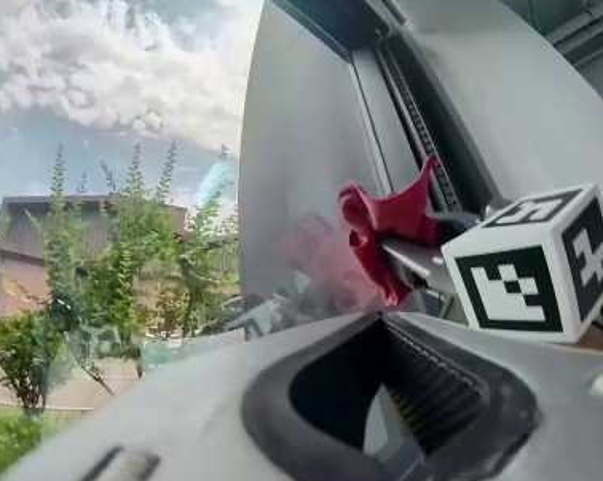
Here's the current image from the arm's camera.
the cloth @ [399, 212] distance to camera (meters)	0.196
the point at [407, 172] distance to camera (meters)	0.329
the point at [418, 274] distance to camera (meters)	0.181
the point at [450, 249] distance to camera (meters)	0.117
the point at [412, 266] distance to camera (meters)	0.183
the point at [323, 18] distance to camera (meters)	0.381
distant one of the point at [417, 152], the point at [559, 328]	point at [417, 152]
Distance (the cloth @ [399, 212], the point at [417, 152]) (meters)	0.194
